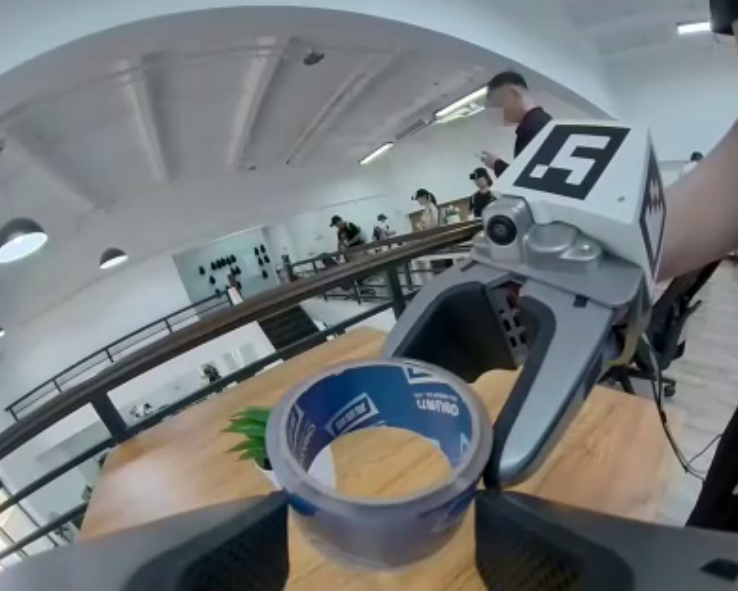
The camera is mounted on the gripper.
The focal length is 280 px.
am i right that the point at <148, 331> is further from camera than the point at <369, 95>
(Y/N) Y
What's the camera's distance to the point at <552, 236>? No need to be exact. 13 cm
How far off is the point at <516, 321> from whoever took this picture? No need to be exact. 18 cm
what is distance of the point at <165, 454> to the camera
No need to be exact. 57 cm
Assess if the point at <614, 337> is at a larger distance from the camera than the point at <257, 165>. (Y/N) N
Give me the direct distance from the point at <516, 321> to the point at <369, 95>. No need to be exact. 548 cm
distance the point at <614, 337> and the point at <148, 331>
No need to be exact. 709 cm
